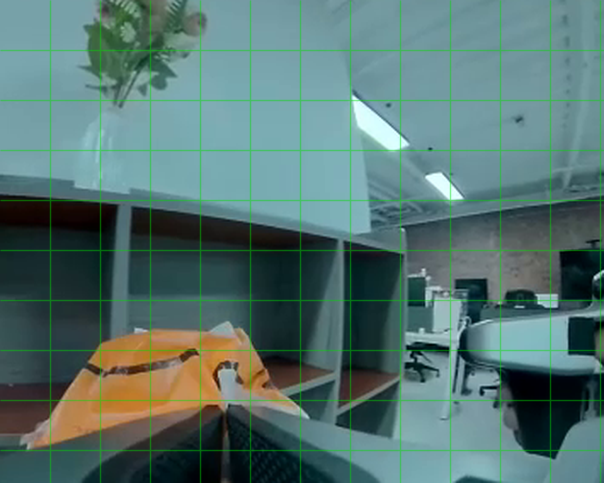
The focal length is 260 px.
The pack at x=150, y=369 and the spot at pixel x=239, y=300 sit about 32.3 cm from each other.
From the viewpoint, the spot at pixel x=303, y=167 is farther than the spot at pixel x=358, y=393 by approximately 15.6 cm.
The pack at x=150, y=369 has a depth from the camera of 9.5 cm.
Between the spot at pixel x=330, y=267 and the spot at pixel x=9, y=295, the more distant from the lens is the spot at pixel x=330, y=267.
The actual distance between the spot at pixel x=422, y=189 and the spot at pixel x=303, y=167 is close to 449.7 cm.
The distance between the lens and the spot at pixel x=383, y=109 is 263.5 cm.
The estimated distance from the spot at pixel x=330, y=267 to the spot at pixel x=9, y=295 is 45.2 cm.
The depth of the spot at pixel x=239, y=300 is 41.4 cm.
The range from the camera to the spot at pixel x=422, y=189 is 451.7 cm.
